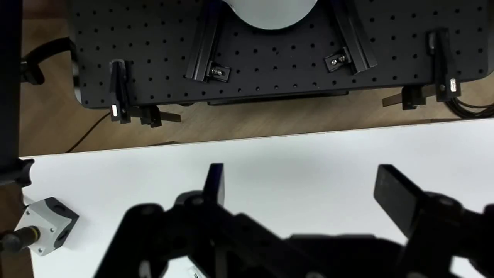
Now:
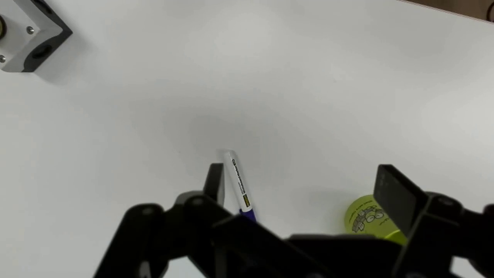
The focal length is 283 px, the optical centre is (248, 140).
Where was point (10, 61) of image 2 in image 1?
[45, 250]
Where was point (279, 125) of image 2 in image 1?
hidden
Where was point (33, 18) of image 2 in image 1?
[52, 222]
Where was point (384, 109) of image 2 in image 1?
[291, 209]
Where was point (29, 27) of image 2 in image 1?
[51, 228]
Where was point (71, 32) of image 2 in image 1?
[78, 216]
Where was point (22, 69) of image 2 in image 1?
[54, 249]
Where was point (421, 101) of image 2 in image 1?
[316, 197]
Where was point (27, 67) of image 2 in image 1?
[56, 246]
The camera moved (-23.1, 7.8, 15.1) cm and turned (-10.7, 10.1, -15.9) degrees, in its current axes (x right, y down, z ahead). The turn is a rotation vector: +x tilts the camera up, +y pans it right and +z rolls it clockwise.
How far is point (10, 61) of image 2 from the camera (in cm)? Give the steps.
In image 1: (45, 250)
Lens distortion: small
With the camera's turn undone = (45, 250) rotated by (10.7, -10.1, 15.9) degrees = (-51, 133)
Parallax in y = 133 − 61 = 72 px
Pixels from centre = 133 − 140 = -7 px
Depth = (focal length × move down − pixels from centre × move ahead) / parallax = (283 × 7.8 − (-7) × 15.1) / 72 = (2207.4 − (-105.7)) / 72 = 2313.1 / 72 = 32.1 cm
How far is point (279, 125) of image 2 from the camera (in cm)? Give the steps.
In image 1: hidden, so can't triangulate
Estimated depth ≈ 40.2 cm
